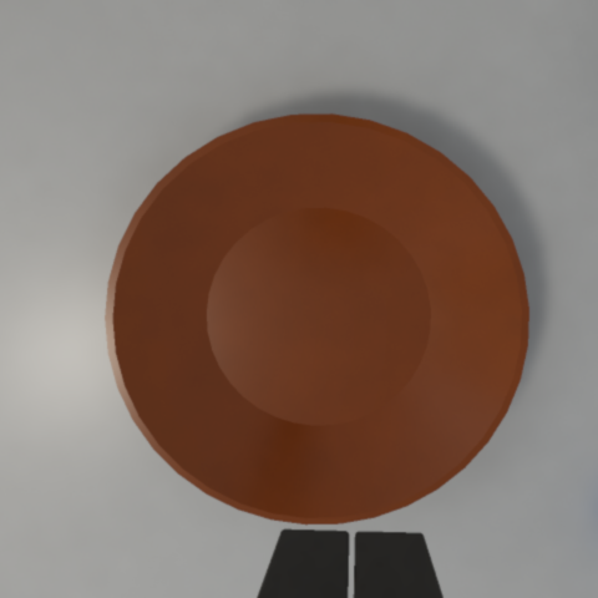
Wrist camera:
How far should I advance the hand so its fingertips are level with the plate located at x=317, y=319? Give it in cm. Answer in JSON. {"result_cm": 19.9}
Determine whether the plate is positioned to the right of the gripper in the frame. Answer in JSON. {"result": false}
What is the forward (approach-axis) distance from the jaw tips to point x=256, y=460? Give it in cm. Answer in JSON. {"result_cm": 18.7}
